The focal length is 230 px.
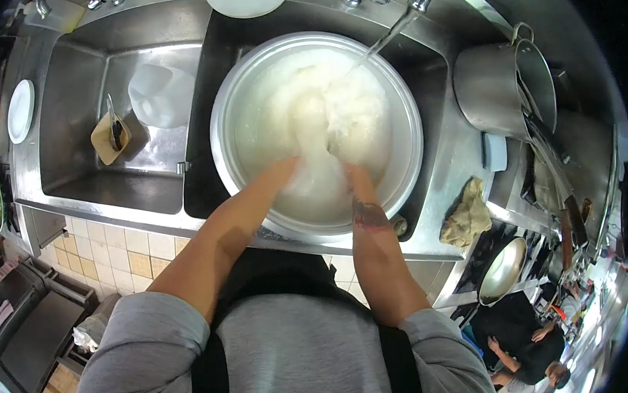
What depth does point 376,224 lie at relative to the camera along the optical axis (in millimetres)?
372

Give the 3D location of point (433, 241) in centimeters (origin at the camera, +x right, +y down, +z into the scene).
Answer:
(31.8, 11.2, 53.8)

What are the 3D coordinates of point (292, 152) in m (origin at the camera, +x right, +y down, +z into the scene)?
(-0.050, -0.104, 0.531)

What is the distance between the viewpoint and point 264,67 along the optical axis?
0.435 m

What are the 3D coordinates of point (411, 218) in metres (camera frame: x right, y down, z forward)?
(0.237, 0.050, 0.516)

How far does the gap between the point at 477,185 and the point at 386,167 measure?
0.858 feet

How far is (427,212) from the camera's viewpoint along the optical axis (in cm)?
50.0

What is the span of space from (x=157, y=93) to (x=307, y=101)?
0.358 m

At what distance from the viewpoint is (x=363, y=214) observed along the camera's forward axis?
396 mm

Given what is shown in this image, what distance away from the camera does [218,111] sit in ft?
1.230

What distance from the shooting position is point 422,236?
20.90 inches

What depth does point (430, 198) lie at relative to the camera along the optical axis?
1.611 feet

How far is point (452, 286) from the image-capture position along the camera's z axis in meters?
0.659

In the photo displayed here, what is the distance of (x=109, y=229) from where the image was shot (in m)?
1.119
